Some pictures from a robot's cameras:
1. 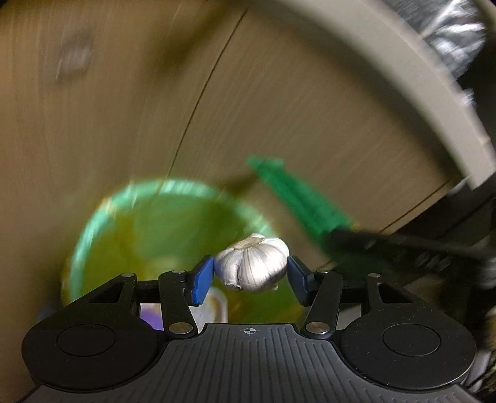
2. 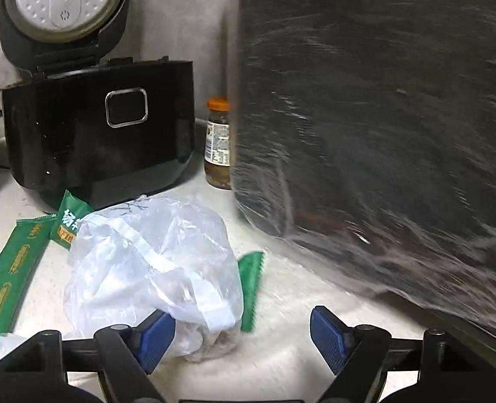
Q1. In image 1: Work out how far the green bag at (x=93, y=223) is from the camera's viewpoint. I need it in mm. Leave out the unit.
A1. 250

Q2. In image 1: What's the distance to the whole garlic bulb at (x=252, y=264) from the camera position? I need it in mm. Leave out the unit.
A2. 126

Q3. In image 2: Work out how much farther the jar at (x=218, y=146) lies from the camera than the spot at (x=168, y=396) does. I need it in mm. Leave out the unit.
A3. 244

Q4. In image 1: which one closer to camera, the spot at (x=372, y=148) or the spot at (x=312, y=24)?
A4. spot at (x=312, y=24)

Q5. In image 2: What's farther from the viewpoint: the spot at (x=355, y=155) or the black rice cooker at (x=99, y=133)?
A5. black rice cooker at (x=99, y=133)

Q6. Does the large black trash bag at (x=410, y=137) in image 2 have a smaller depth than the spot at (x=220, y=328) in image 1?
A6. Nope.

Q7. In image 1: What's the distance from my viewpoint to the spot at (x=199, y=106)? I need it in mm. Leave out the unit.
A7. 273

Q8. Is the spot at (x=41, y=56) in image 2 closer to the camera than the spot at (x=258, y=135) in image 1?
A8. Nope.

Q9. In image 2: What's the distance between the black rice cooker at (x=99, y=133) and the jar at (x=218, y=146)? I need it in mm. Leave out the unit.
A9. 149

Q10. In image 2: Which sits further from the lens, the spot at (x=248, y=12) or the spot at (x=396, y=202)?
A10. spot at (x=248, y=12)

